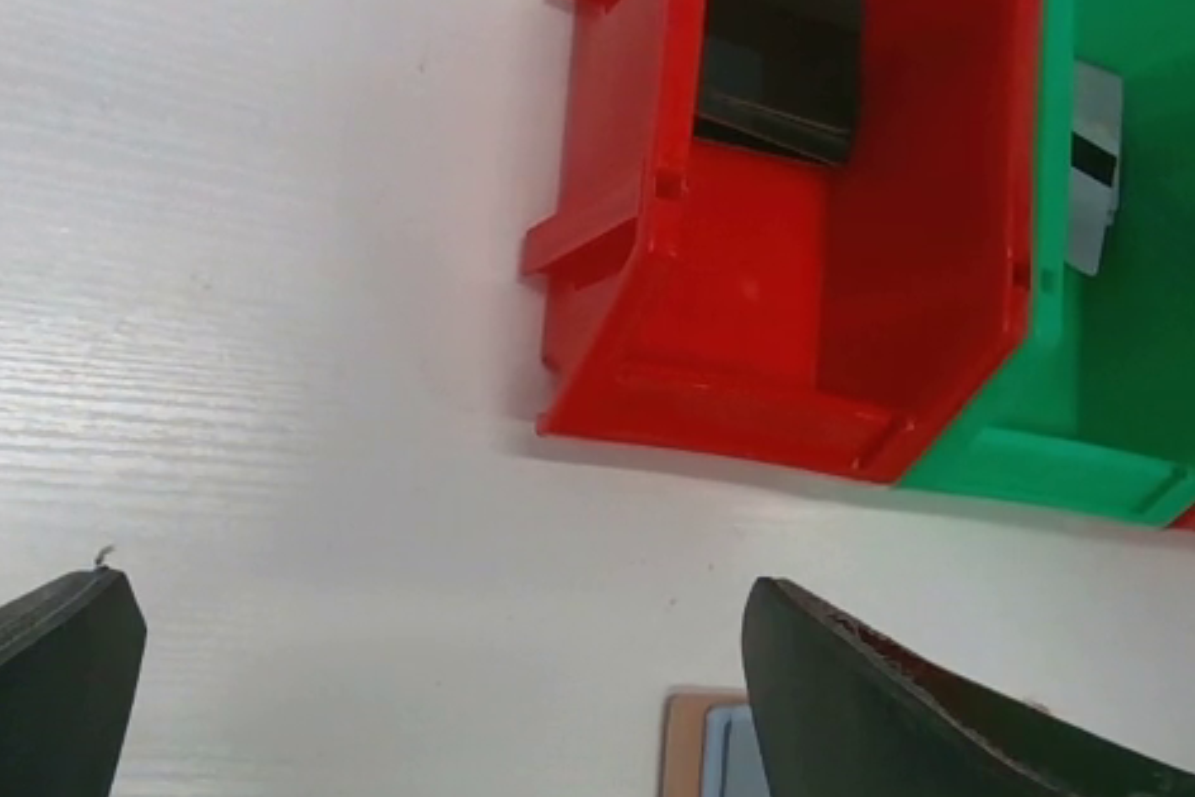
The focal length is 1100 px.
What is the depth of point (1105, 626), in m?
0.41
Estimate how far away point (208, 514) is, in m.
0.29
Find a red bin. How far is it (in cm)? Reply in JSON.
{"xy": [788, 297], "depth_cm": 36.2}
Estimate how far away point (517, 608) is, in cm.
32.2
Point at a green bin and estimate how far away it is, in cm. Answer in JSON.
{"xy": [1153, 383], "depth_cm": 38.4}
